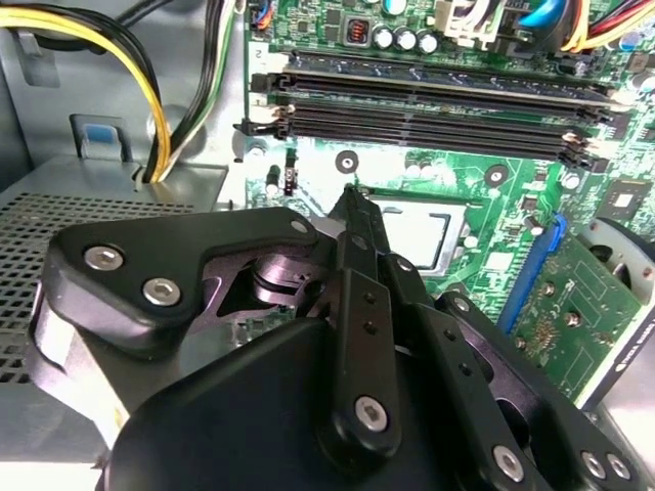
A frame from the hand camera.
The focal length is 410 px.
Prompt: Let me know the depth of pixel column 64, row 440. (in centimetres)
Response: approximately 8.4 centimetres

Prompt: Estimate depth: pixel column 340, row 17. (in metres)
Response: approximately 0.162 metres

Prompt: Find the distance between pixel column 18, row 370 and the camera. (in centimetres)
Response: approximately 9.7 centimetres

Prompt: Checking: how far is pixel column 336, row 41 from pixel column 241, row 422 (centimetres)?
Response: approximately 15.3 centimetres

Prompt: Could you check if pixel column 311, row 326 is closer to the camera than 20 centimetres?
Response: yes

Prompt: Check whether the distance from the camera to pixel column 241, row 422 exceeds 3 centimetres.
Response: yes

